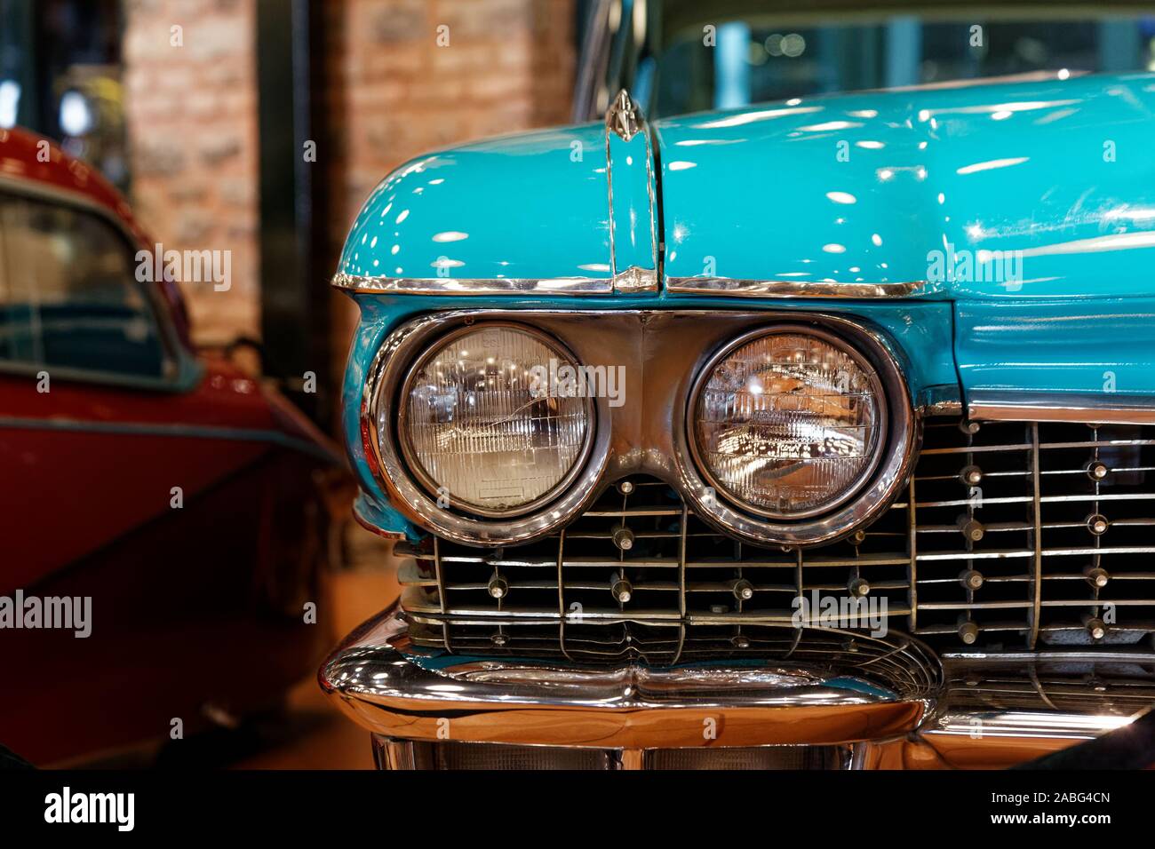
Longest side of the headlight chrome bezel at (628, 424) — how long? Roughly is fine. approx. 0.4 m
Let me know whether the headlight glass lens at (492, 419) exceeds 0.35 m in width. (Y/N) N
